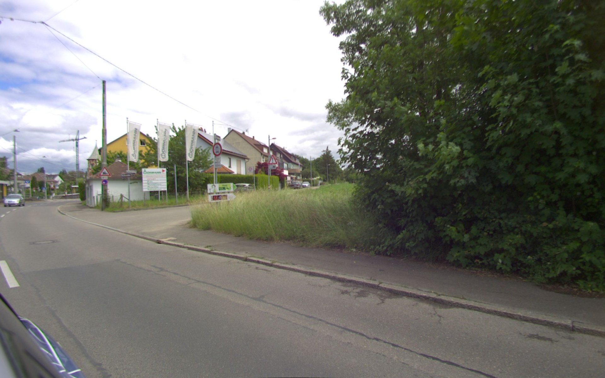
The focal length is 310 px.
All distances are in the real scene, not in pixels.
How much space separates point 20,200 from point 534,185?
55.5 m

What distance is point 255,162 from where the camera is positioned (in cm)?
5823

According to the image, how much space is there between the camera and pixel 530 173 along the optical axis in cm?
501

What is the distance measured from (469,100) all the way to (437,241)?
2647 millimetres

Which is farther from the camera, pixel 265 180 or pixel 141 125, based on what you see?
pixel 265 180

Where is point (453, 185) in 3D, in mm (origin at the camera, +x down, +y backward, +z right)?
(-43, -5476, 2712)

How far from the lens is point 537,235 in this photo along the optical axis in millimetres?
4943

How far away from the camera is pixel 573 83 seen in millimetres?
4758

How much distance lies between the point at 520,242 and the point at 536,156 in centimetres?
131

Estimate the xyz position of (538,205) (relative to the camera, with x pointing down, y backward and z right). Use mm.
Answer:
(266, -4990, 3815)

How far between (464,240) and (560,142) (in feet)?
6.74

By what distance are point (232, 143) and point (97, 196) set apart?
104ft

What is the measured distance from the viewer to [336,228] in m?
7.53

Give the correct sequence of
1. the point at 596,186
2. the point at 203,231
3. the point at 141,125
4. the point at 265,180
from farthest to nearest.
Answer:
the point at 265,180 → the point at 141,125 → the point at 203,231 → the point at 596,186

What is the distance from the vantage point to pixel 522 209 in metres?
5.30

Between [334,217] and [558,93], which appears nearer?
[558,93]

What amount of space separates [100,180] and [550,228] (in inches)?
1062

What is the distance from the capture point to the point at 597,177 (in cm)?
456

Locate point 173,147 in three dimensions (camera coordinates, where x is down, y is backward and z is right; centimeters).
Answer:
(-367, -2957, -1173)

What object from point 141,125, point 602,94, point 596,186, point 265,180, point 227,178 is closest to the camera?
point 602,94

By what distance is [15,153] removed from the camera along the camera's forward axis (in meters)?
55.9

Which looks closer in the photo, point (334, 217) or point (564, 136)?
point (564, 136)

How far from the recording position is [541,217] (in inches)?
191
